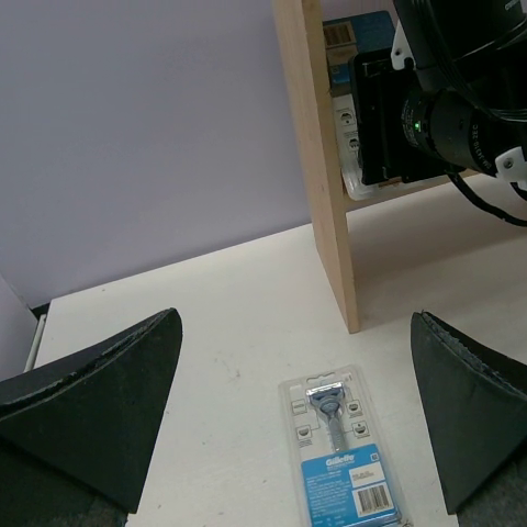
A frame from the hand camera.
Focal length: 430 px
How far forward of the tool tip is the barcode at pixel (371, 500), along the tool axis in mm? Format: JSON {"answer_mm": 6}
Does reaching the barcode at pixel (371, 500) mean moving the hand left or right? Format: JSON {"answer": "right"}
